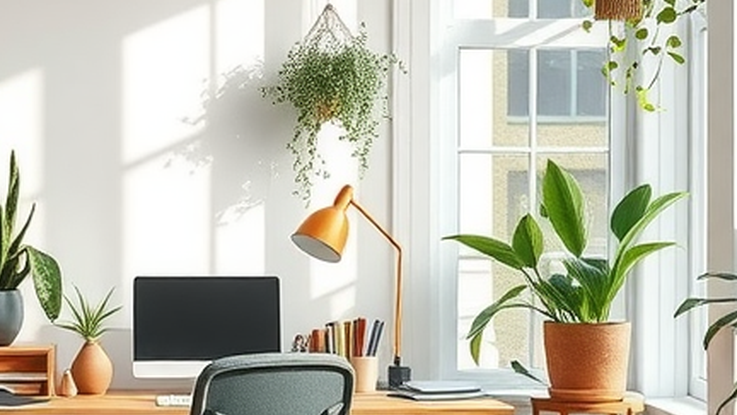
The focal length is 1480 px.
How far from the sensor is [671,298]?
16.6 feet

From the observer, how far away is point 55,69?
477cm

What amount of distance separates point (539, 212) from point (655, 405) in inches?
29.3

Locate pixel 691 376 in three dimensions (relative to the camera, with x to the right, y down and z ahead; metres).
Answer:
(1.06, 0.56, 5.04)

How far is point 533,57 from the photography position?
513cm

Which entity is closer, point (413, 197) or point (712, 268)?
point (712, 268)

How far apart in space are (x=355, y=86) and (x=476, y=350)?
35.9 inches

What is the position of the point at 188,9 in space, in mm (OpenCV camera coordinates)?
(-592, -653, 4830)

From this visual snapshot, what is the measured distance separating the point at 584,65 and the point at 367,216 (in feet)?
3.35

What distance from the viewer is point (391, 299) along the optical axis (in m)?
4.94

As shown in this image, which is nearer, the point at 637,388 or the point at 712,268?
the point at 712,268

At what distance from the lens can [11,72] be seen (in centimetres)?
475

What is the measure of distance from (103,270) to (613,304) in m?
1.74

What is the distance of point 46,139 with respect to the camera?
4759 millimetres

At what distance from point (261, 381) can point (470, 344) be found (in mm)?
937

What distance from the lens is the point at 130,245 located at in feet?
15.7

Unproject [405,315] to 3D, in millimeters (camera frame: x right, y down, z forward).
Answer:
(119, 357, 4958)

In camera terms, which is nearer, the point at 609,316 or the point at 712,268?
the point at 712,268

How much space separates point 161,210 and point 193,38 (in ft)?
1.90

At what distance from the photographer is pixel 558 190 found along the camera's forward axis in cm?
464

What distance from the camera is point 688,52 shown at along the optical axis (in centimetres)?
502
